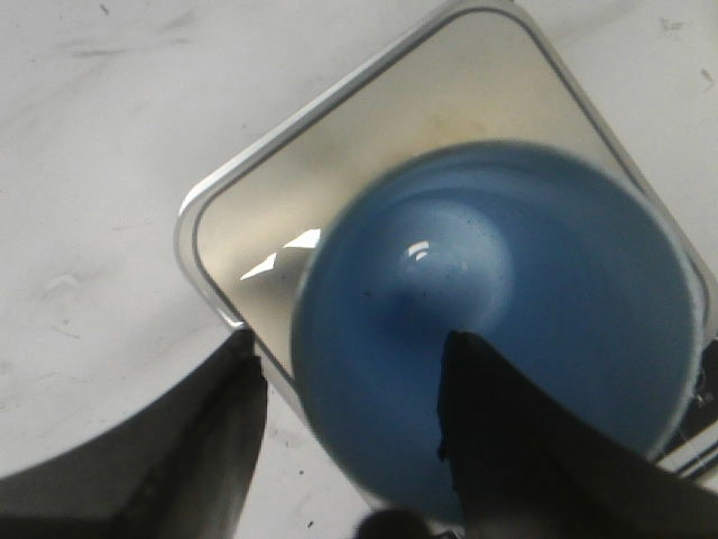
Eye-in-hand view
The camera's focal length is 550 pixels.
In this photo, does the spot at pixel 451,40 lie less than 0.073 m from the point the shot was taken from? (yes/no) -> no
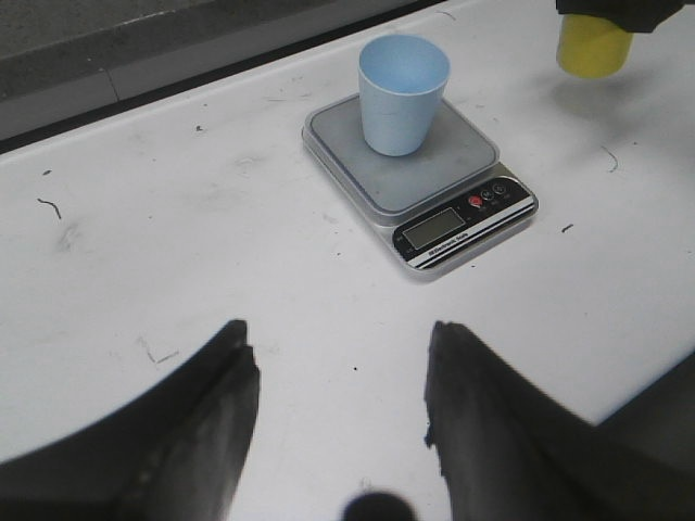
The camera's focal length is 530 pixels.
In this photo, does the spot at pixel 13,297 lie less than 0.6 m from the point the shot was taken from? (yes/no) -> yes
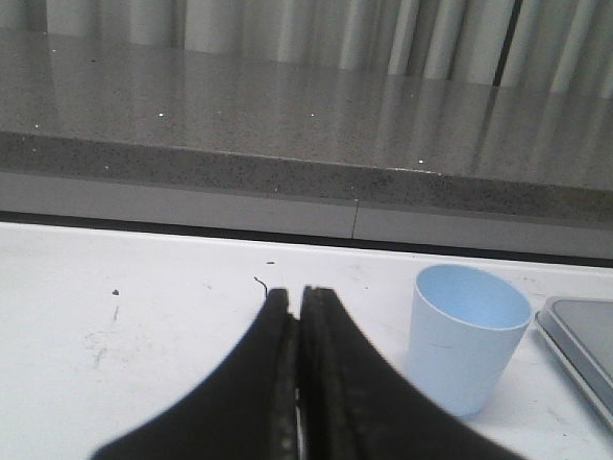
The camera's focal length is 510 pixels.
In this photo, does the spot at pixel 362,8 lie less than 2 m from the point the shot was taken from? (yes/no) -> yes
